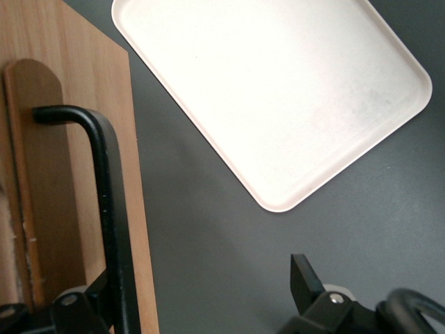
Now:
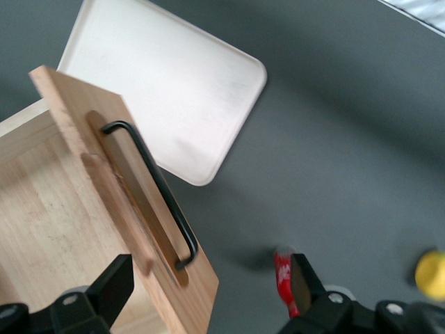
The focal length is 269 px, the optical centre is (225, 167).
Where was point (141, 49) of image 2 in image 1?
out of view
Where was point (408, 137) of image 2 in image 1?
out of view
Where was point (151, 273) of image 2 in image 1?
moved
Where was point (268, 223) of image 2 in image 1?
hidden
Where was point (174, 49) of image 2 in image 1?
[313, 13]
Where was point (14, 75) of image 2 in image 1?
out of view
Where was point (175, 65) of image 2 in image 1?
[305, 37]
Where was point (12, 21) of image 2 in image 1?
out of view
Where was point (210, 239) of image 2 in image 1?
[250, 284]
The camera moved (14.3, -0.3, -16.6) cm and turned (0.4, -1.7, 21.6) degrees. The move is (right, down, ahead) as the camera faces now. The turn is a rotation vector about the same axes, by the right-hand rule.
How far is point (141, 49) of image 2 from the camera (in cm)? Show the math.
In image 1: out of view, so can't triangulate
Depth ≈ 52.1 cm
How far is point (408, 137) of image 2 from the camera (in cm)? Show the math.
In image 1: out of view, so can't triangulate
Depth ≈ 49.0 cm
